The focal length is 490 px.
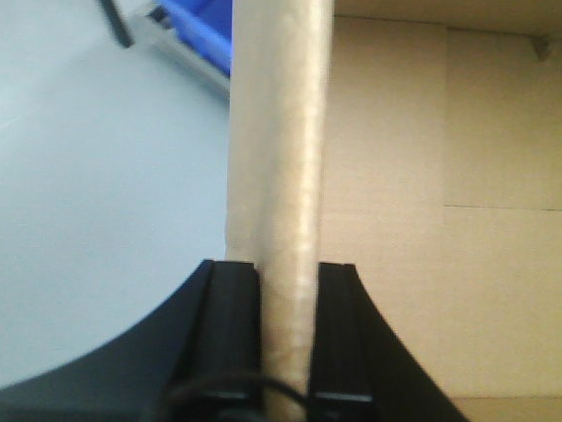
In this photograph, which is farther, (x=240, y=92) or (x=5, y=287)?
(x=5, y=287)

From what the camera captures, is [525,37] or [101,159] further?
[101,159]

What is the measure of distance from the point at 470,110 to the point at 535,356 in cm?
17.2

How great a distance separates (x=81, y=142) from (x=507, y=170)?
113.1 cm

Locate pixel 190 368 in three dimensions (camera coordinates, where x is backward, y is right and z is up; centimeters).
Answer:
(-7.9, -1.4, -2.5)

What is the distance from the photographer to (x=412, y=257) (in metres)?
0.33

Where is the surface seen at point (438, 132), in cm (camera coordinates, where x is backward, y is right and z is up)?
(-33.5, 10.7, 5.4)

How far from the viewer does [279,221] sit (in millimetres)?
103

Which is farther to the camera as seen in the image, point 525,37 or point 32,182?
point 32,182

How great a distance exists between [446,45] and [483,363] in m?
0.22

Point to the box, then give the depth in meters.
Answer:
(456, 269), 0.328 meters

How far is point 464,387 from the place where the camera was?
333mm

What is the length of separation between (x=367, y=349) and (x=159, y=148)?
4.092 ft

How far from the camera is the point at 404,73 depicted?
333 millimetres

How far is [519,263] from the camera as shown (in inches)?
13.15

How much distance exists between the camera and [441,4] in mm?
320

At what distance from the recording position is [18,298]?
1189mm

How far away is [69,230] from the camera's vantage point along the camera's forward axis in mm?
1209
